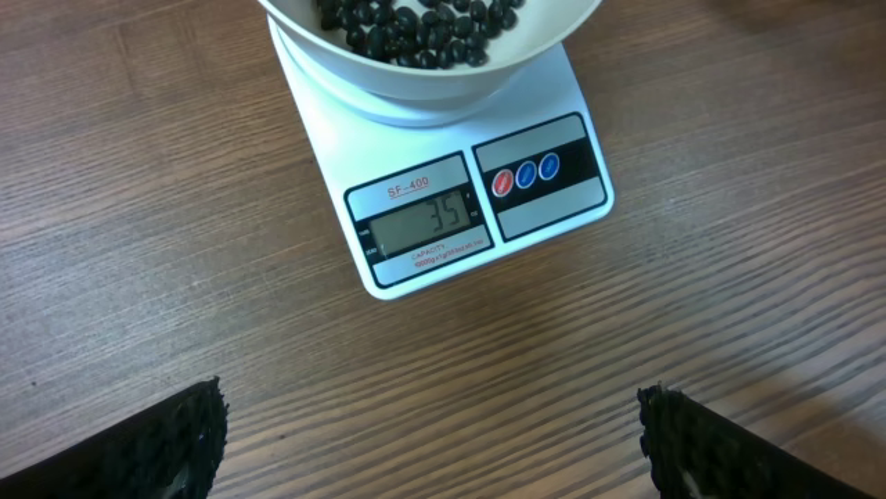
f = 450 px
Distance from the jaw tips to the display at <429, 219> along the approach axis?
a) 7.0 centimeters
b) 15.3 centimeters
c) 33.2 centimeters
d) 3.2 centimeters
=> b
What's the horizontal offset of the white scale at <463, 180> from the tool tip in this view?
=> Right: 1.0 centimeters
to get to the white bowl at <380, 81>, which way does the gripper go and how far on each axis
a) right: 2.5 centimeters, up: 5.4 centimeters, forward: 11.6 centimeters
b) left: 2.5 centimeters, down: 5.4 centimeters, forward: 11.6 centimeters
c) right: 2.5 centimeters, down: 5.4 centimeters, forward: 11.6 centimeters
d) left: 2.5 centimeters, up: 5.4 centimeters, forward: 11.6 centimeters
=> d
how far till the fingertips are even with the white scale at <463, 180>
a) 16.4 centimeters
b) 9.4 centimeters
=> a
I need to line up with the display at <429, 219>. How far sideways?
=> Left: 0.7 centimeters
